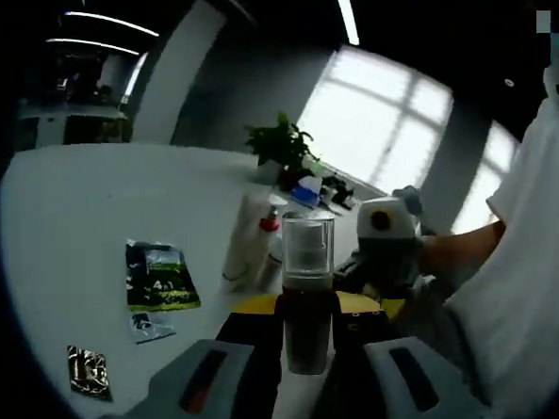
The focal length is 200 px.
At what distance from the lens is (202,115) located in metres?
2.77

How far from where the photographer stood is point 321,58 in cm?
210.3

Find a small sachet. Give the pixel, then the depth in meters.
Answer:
[150,326], 0.190 meters

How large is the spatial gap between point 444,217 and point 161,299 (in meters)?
2.66

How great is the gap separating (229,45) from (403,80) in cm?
271.5

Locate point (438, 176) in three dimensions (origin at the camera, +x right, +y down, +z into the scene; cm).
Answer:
(186.5, -39.9, 178.6)

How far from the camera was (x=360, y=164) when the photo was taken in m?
2.22

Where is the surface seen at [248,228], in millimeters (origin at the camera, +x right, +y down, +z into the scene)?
(-43, 26, 271)

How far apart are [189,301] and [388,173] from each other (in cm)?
238.8

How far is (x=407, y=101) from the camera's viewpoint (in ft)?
5.96

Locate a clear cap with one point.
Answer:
[308, 247]

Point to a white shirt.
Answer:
[527,288]

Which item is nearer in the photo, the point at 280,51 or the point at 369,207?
the point at 369,207

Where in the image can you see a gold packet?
[87,368]

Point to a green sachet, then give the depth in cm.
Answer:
(159, 277), 27.3 cm

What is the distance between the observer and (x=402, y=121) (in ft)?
6.24

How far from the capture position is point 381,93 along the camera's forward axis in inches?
76.35

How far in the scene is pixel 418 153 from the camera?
1892mm

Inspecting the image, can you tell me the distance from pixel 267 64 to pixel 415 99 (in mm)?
2088

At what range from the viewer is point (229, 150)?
282.1cm

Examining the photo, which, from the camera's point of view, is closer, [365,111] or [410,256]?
[410,256]

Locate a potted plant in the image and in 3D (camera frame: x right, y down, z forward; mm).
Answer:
(282, 147), at (11, -326, 1016)

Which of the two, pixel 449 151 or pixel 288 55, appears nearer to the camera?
pixel 449 151
